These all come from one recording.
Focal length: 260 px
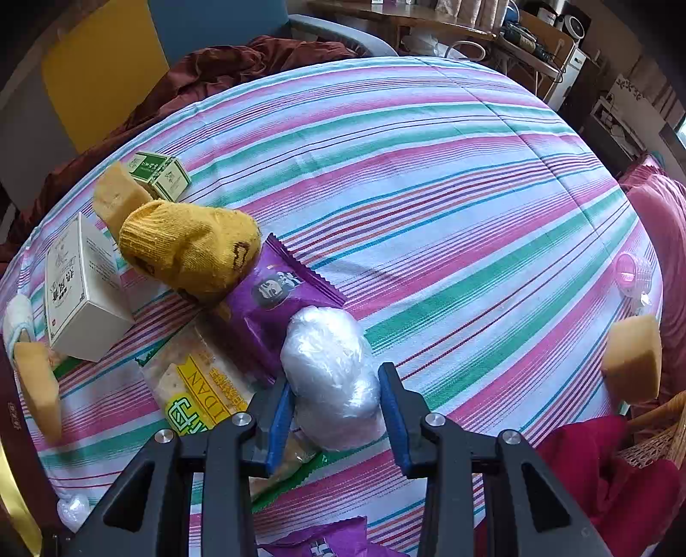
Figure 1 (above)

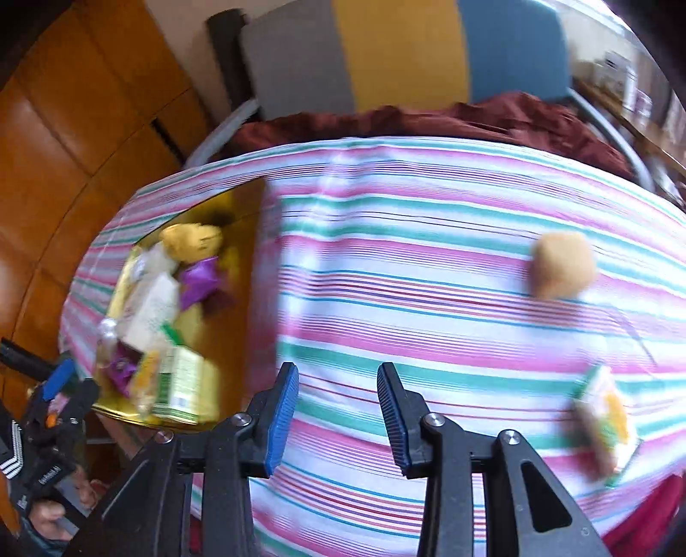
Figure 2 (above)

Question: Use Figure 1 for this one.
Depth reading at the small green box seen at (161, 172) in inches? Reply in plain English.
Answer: From where the picture was taken, the small green box seen at (161, 172) is about 6.0 in away.

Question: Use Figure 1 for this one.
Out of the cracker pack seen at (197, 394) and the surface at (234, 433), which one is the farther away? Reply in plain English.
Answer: Out of the cracker pack seen at (197, 394) and the surface at (234, 433), the one further from the camera is the cracker pack seen at (197, 394).

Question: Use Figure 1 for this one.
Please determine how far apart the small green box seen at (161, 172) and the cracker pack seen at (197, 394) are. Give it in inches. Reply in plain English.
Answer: distance from the small green box seen at (161, 172) to the cracker pack seen at (197, 394) is roughly 6.5 in

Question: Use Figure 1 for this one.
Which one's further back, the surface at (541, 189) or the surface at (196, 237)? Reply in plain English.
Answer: As for the surface at (541, 189) and the surface at (196, 237), the farther away is the surface at (541, 189).

